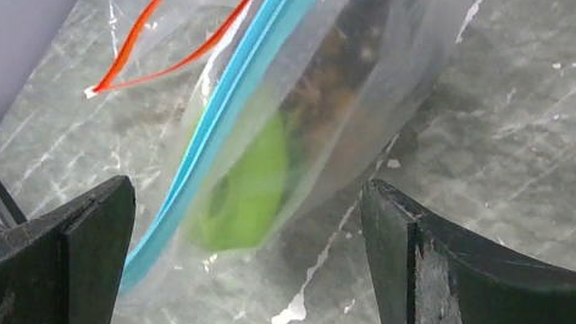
Prompt: How far away along the pointing direction is the blue zip strip from the gripper fingertips? Measure in centimetres.
Response: 4cm

